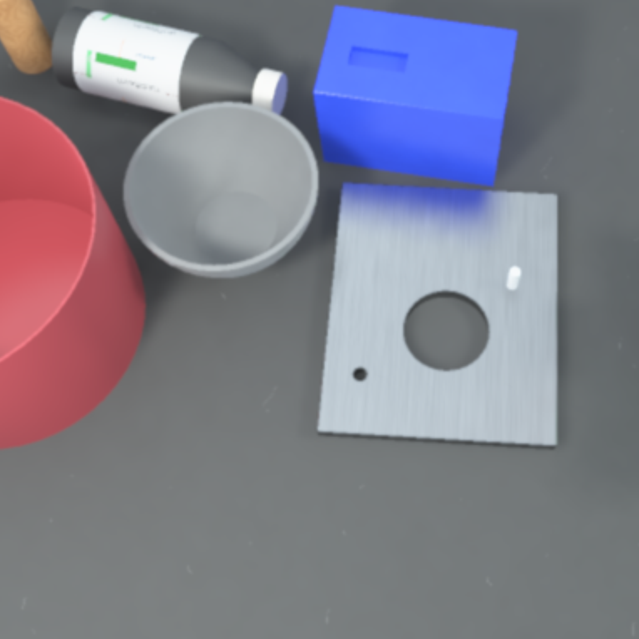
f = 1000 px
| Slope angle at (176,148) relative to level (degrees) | 69 |
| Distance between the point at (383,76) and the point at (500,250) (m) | 0.129 |
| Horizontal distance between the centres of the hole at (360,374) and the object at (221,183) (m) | 0.130 |
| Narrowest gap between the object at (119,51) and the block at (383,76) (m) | 0.032 |
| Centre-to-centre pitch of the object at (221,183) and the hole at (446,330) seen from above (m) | 0.152 |
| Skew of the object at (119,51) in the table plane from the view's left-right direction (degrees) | 18 |
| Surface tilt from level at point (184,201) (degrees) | 54 |
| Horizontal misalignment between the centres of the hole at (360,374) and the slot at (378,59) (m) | 0.178 |
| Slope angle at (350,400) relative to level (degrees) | 0 |
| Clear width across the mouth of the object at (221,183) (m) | 0.108 |
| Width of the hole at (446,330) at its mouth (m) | 0.053 |
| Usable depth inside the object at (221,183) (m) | 0.055 |
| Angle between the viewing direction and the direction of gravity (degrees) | 23 |
